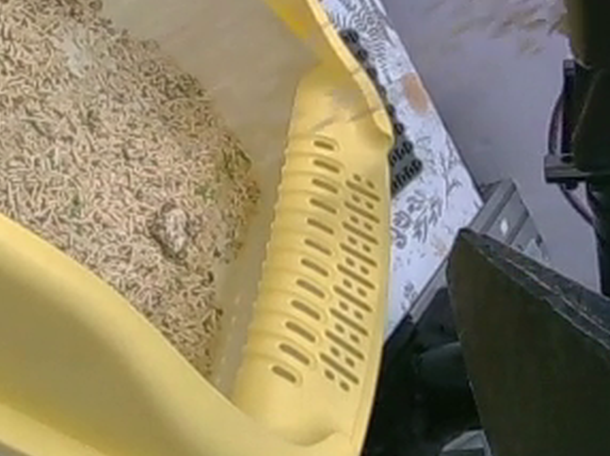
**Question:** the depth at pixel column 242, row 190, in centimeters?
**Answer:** About 51.1 cm

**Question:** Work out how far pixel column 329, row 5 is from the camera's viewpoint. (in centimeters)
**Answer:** About 68.0 cm

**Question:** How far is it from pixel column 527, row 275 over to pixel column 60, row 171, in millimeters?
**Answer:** About 325 mm

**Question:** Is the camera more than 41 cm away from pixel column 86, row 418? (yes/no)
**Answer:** No

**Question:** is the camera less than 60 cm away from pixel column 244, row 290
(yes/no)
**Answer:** Yes

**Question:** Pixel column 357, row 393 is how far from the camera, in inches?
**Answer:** About 15.7 in

